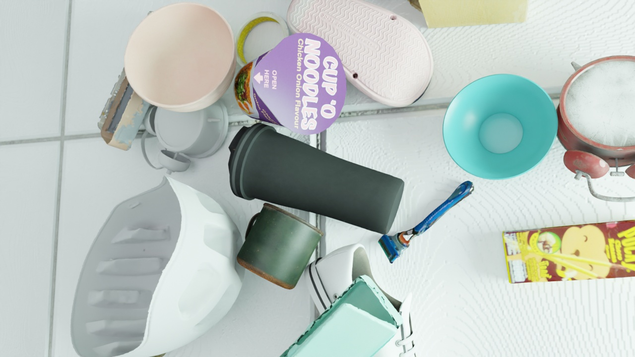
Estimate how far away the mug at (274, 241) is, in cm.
57.7
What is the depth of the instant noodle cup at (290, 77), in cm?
59.6
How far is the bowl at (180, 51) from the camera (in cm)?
62.6
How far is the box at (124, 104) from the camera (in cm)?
72.6
